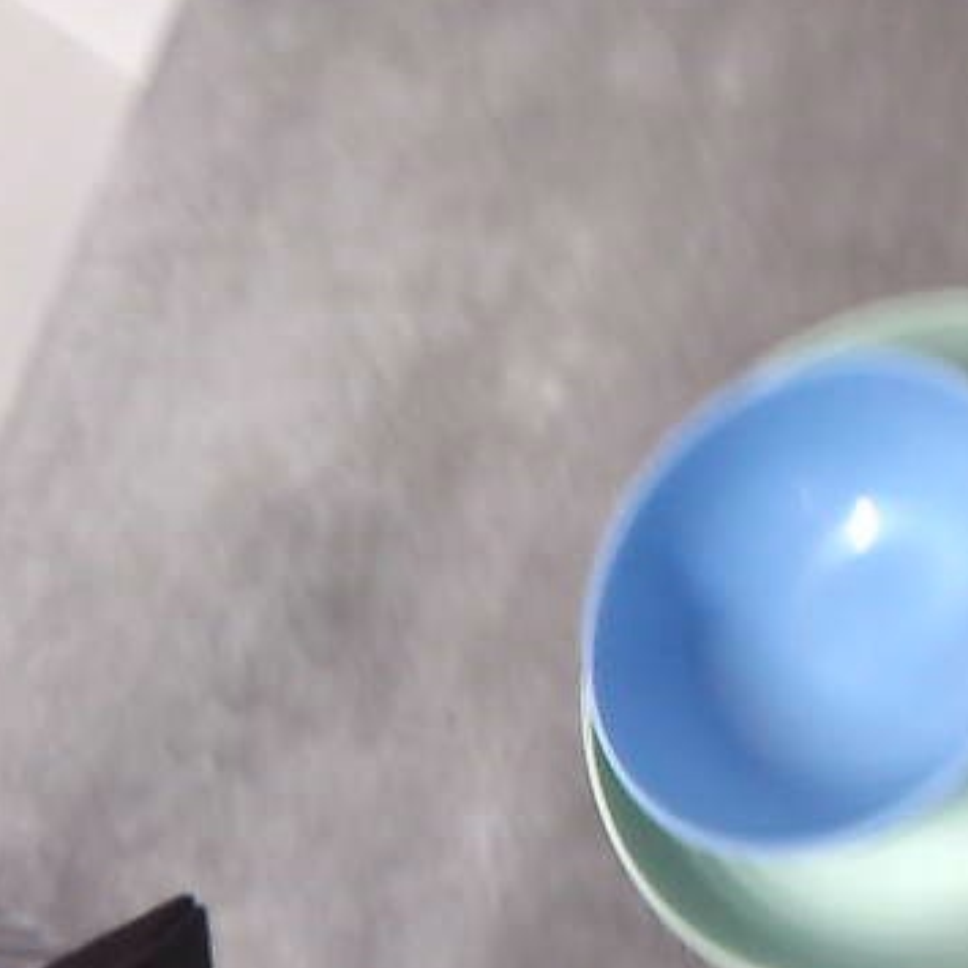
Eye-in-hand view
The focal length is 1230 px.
When adding a border on one side to centre the bowl at pixel (816,612), which side gets the border, left or right?
=> right
Say someone nudges the bowl at pixel (816,612) straight away from the middle of the picture. Would it slide left or right?
=> right
